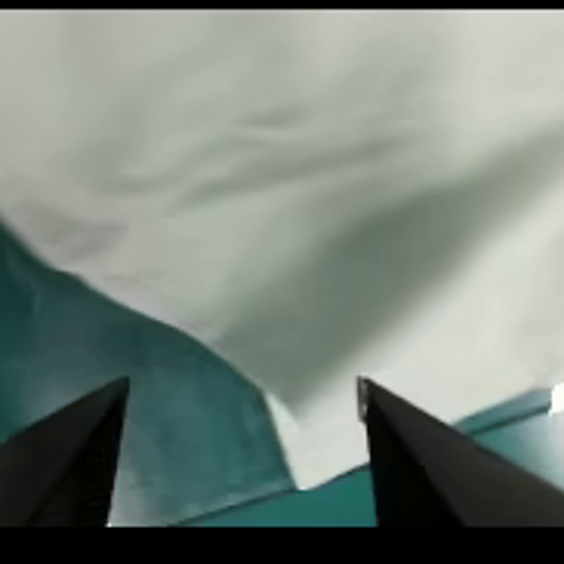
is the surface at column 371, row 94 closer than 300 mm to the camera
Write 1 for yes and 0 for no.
1
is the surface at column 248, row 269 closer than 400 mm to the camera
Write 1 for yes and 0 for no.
1
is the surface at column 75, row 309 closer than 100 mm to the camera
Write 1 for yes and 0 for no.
0
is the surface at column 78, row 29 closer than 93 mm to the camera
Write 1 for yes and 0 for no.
0
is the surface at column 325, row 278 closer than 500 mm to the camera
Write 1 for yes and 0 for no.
1
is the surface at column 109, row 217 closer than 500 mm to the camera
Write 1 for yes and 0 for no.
1
